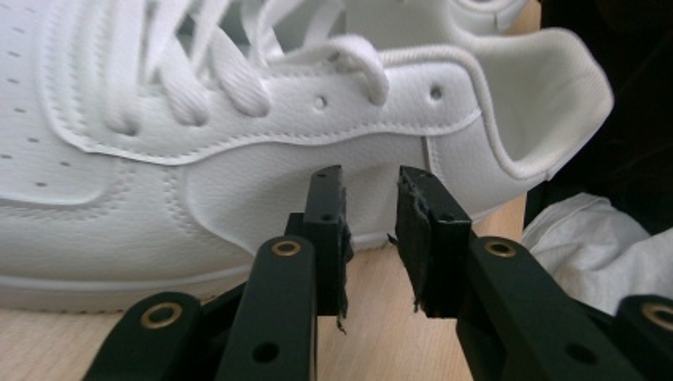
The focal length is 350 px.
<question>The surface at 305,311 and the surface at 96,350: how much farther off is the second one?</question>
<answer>6.2 centimetres.</answer>
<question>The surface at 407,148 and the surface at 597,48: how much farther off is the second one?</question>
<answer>20.5 centimetres.</answer>
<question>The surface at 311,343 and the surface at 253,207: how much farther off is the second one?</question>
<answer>5.4 centimetres.</answer>
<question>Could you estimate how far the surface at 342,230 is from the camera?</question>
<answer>7.9 centimetres.</answer>
